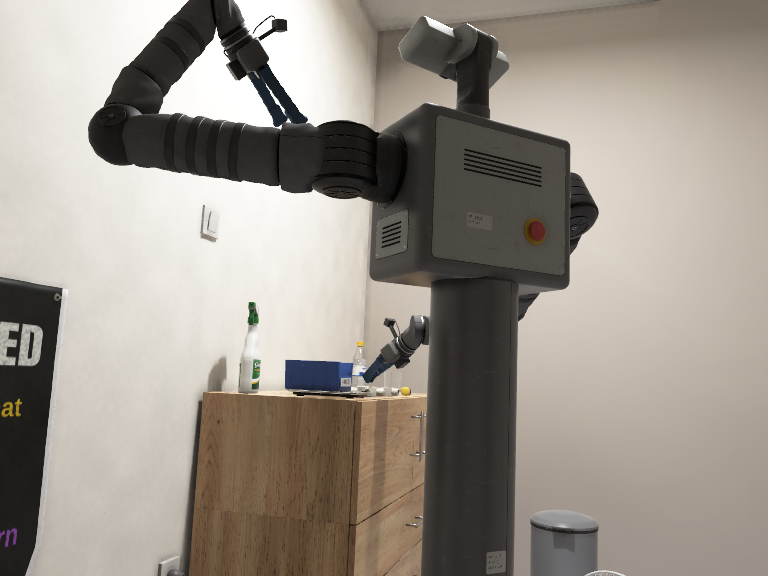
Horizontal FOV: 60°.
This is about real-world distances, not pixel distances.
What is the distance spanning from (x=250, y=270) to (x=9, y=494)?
1.069 meters

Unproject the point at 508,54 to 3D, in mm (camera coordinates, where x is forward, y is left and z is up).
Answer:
(3334, -627, 1176)

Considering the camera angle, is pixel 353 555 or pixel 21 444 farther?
pixel 353 555

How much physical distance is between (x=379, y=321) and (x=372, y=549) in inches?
62.11

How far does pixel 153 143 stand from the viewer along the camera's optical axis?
3.421ft

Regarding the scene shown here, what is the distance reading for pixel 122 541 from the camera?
5.195ft

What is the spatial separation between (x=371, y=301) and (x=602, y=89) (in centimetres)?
152.0

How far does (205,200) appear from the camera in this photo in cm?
192.8

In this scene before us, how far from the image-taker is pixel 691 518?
2816 mm

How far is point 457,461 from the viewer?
1.036 metres

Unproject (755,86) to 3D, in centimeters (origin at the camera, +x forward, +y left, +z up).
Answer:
(298.5, -167.5, 90.8)

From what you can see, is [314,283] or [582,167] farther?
[582,167]

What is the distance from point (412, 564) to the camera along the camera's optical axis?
2302mm

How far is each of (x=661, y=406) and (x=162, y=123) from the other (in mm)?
2558

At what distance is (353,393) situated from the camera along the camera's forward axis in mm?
1855

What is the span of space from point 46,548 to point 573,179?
1.297 metres

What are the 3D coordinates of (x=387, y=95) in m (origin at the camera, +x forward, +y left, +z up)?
(3.490, -0.018, 1.015)

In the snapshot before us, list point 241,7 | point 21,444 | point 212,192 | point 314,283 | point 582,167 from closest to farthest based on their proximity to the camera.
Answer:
point 21,444 → point 212,192 → point 241,7 → point 314,283 → point 582,167

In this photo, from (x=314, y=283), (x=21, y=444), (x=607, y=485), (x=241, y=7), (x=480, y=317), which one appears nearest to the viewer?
(x=480, y=317)

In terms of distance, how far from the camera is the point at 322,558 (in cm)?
173.2

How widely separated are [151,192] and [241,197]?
46.9cm

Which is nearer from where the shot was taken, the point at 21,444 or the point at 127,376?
the point at 21,444

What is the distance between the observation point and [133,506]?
63.86 inches
